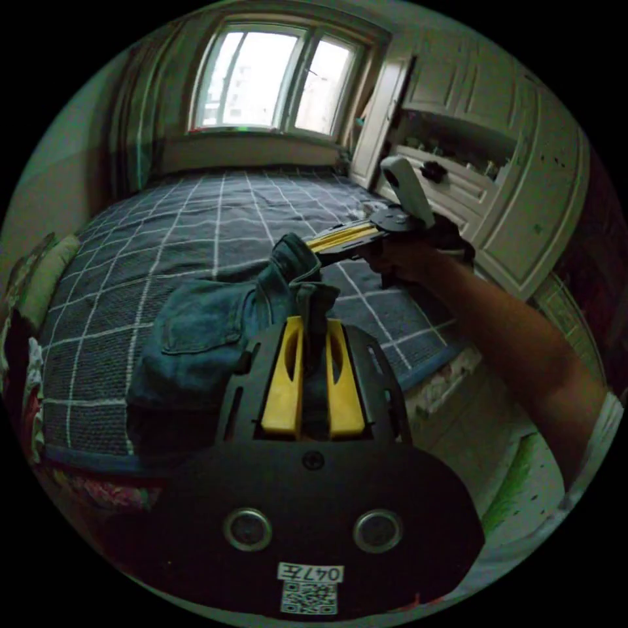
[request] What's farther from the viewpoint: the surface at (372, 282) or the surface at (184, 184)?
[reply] The surface at (184, 184).
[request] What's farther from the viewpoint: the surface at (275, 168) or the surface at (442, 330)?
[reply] The surface at (275, 168).
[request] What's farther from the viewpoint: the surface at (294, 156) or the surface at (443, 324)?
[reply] The surface at (294, 156).
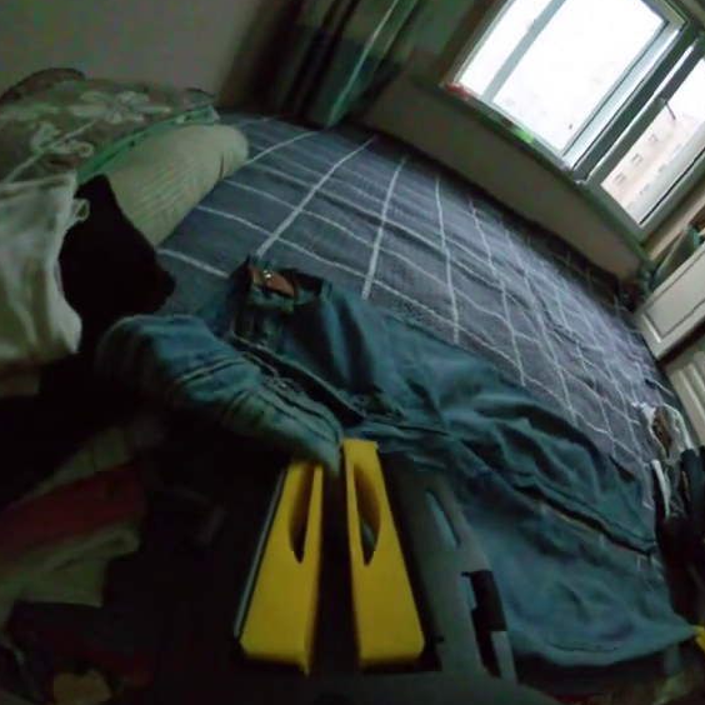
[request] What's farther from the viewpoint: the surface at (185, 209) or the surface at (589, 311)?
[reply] The surface at (589, 311).
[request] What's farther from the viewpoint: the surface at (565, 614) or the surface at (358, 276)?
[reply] The surface at (358, 276).
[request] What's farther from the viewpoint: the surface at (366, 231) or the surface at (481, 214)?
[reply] The surface at (481, 214).
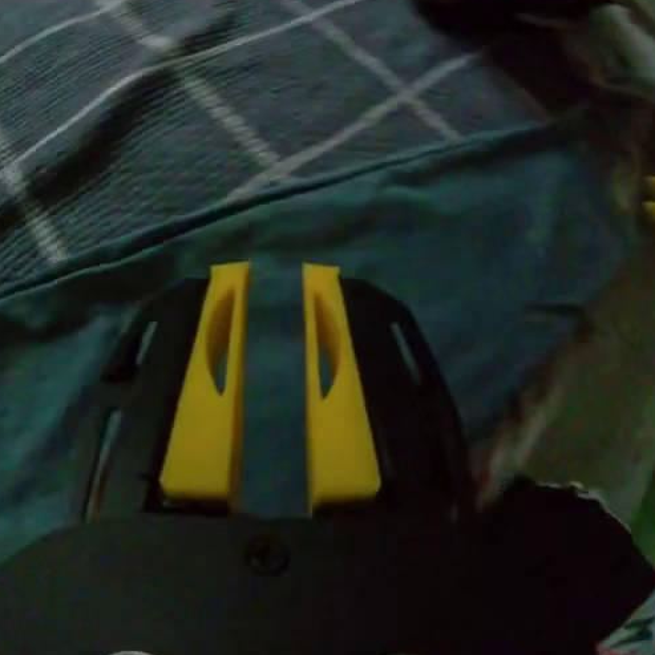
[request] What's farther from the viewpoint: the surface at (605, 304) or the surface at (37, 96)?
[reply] The surface at (605, 304).
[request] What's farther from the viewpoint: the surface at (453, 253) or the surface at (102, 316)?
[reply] The surface at (453, 253).
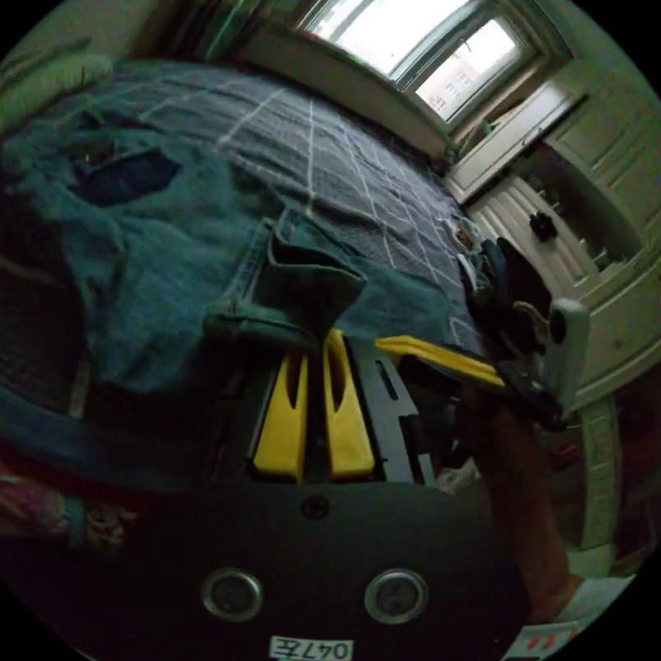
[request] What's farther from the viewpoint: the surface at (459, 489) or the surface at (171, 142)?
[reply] The surface at (459, 489).
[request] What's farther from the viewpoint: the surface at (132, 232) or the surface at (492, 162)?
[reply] The surface at (492, 162).
